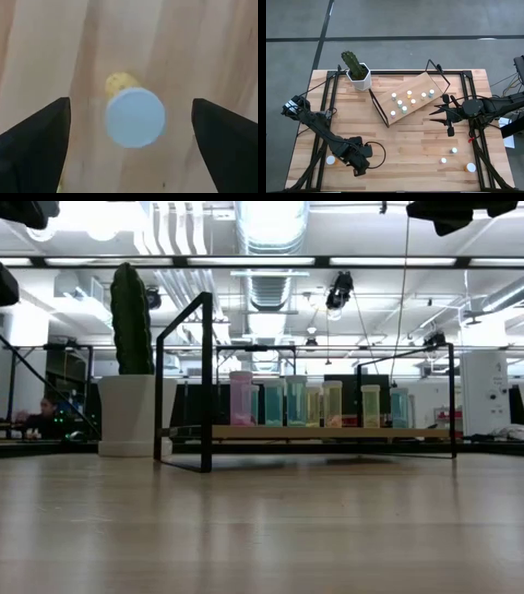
What's the spacing between the jaw tips and the white-capped yellow bottle at (135,116), in cm? 0.6
